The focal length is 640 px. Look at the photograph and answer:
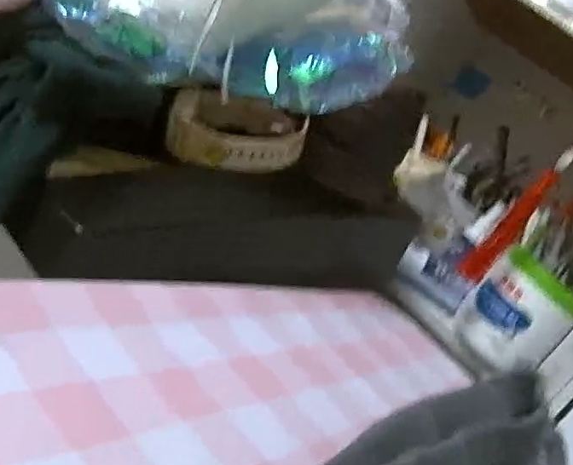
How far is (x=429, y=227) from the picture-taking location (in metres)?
0.657

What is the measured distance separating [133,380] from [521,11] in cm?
55.1

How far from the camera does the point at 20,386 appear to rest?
0.179 m

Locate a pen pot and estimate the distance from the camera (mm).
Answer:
(528, 299), 509 mm

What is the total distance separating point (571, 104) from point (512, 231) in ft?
1.079

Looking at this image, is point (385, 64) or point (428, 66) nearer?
point (385, 64)

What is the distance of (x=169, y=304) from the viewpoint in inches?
11.11

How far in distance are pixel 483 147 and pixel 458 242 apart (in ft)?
0.396

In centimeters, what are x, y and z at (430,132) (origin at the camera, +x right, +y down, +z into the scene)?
(16.0, -11.7, 70.8)

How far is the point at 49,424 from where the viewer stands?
0.173 m

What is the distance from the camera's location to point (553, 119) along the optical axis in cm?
73.6

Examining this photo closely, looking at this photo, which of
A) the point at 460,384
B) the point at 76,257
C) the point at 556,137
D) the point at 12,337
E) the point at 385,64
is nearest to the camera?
the point at 12,337

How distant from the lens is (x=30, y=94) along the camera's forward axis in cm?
30.4

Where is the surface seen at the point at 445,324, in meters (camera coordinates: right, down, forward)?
(0.141, 0.080, 0.552)

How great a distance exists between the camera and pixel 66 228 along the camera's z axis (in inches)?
11.08

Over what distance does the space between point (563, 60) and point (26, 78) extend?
0.553m

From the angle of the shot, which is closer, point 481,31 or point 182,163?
point 182,163

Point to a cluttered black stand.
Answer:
(212, 231)

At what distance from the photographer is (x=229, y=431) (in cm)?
22.7
